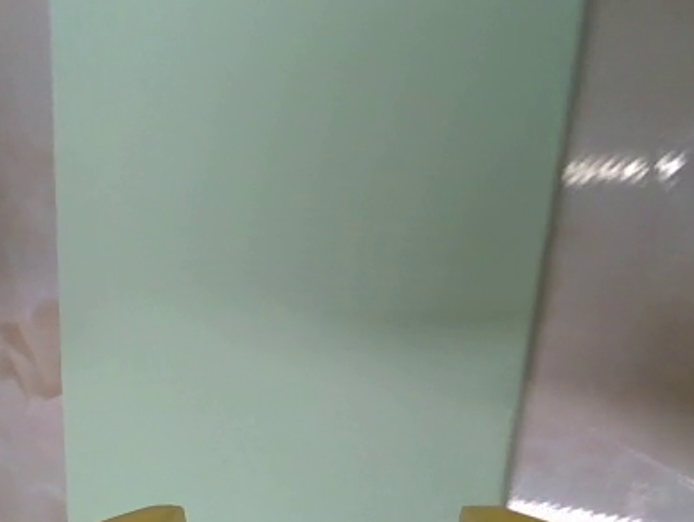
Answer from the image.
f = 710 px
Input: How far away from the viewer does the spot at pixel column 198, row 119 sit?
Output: 5.5 inches, roughly.
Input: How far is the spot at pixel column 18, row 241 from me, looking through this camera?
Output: It's roughly 6.8 inches from the lens.
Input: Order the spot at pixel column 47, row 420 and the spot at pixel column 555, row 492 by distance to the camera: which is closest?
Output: Should be the spot at pixel column 555, row 492.
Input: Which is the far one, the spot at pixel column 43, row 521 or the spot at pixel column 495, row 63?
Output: The spot at pixel column 43, row 521 is farther.
